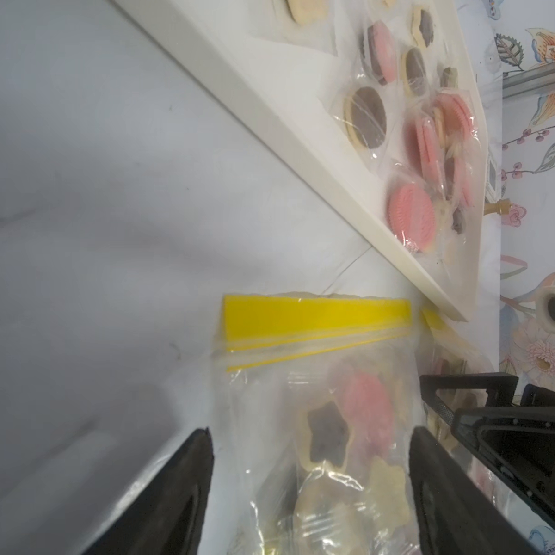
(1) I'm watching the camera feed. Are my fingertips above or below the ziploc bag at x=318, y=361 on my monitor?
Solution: Below.
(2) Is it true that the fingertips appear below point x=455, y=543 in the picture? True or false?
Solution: False.
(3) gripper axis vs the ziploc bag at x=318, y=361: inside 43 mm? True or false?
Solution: True.
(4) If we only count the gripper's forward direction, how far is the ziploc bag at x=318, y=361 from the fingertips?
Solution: About 56 mm.
